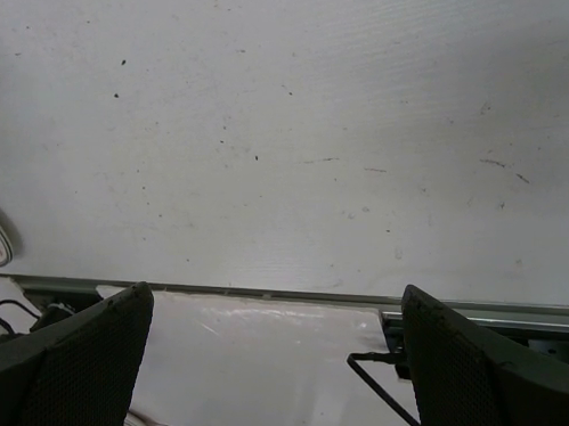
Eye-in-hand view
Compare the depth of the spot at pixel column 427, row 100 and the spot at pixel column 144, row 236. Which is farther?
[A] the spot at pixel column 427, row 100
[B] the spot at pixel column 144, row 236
[B]
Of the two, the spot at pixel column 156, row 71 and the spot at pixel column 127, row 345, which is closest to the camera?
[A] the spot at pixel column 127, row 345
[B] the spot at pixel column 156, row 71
[A]
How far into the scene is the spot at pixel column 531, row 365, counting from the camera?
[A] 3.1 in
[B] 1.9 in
[A]
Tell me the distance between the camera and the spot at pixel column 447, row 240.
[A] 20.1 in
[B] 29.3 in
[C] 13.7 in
[C]
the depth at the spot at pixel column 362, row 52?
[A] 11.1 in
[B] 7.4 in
[A]
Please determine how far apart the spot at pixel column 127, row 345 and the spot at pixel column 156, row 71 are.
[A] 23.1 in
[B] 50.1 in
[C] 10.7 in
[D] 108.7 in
[C]
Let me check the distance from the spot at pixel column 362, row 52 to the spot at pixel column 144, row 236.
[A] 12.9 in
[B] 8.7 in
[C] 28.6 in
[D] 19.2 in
[A]
